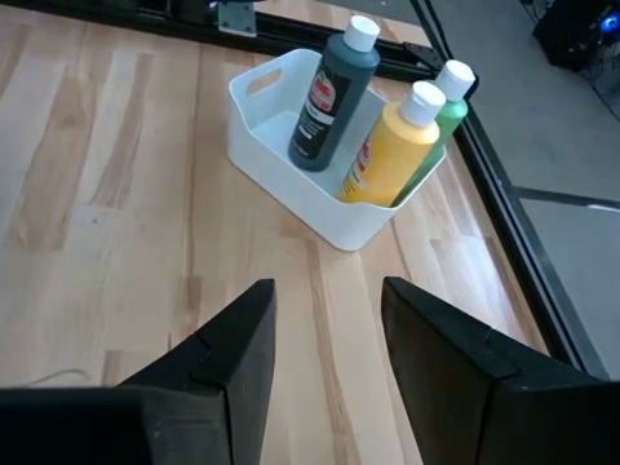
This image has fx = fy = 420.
Question: What's the depth of the point at (300, 433) in this frame?
Answer: Approximately 12.1 inches

Question: How much distance separates the camera from the point at (116, 288)?
Answer: Approximately 12.8 inches

Question: What is the depth value of the point at (605, 167)?
Answer: Approximately 98.8 inches

Question: Say how much deeper the point at (355, 168) sits than the point at (106, 363).
Answer: Approximately 2.4 inches

Question: Need depth of the point at (320, 306) from the camera.
Answer: Approximately 14.7 inches

Question: Compute the depth of the point at (558, 262) in camera coordinates.
Answer: Approximately 74.8 inches

